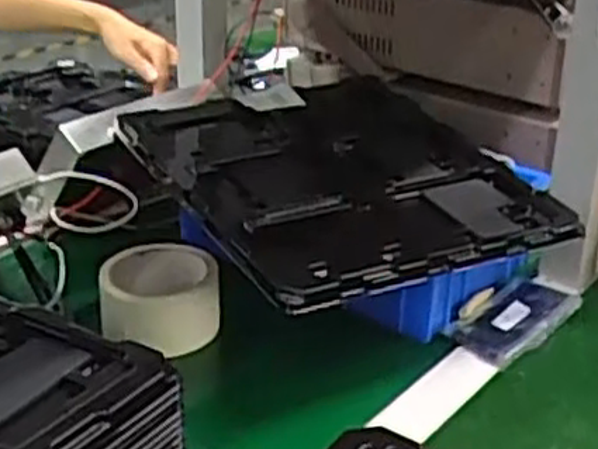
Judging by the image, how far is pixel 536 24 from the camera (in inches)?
34.68

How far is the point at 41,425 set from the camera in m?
0.483

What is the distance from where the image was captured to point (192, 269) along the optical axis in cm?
80.7

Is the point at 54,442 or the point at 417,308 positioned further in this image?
the point at 417,308

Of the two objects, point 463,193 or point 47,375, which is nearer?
point 47,375

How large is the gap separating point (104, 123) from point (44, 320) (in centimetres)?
32.4

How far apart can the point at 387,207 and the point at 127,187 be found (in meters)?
0.265

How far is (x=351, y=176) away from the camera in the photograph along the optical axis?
78.0cm

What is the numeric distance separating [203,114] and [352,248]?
27.1 centimetres

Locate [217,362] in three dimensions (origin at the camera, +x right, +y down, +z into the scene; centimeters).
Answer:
(-6.5, 10.9, 76.6)

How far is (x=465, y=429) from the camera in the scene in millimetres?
654

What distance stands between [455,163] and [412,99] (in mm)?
146

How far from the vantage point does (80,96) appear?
1180mm

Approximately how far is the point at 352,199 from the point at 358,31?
300 mm

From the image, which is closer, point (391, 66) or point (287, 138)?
point (287, 138)

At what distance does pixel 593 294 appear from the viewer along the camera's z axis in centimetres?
80.8

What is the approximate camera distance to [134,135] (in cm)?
86.8

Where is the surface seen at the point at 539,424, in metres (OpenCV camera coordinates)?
(0.169, 0.140, 0.666)

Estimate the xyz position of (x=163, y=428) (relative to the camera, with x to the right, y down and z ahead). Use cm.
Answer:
(-7.3, 11.0, 52.4)

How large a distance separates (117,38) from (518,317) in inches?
27.07

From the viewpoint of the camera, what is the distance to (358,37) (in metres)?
0.995

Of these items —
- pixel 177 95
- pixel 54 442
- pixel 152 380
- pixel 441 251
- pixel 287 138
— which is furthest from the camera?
pixel 177 95

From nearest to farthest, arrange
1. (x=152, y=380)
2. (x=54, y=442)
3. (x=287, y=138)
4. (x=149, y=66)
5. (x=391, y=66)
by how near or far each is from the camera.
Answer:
1. (x=54, y=442)
2. (x=152, y=380)
3. (x=287, y=138)
4. (x=391, y=66)
5. (x=149, y=66)
